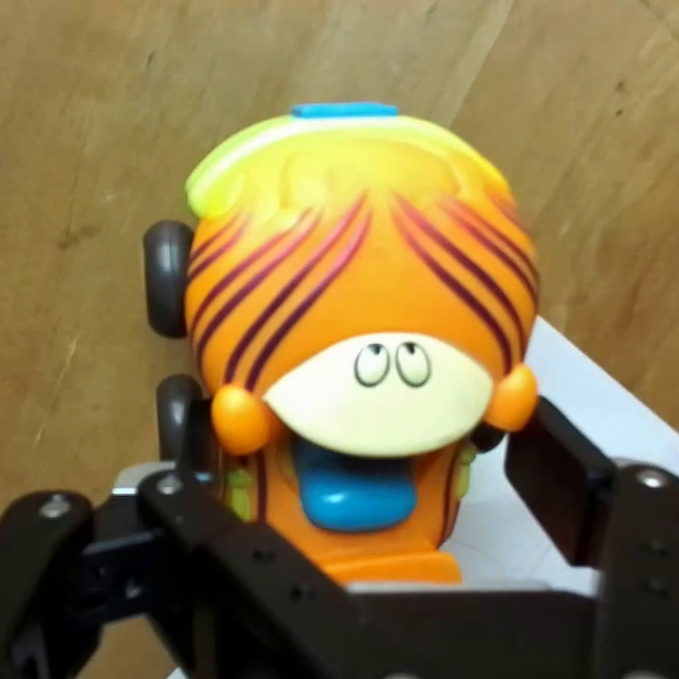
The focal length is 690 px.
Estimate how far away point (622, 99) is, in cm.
20.7
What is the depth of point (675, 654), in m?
0.074
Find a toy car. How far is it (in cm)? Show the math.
Position in the image: (344, 289)
Edges: (190, 342), (526, 342)
Apparent size = 526 − 190 = 336 px
Physical size ≈ 6.9 cm
Depth = focal length × physical size / apparent size = 690 × 6.9 / 336 = 14.2 cm
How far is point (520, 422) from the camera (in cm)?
14.5
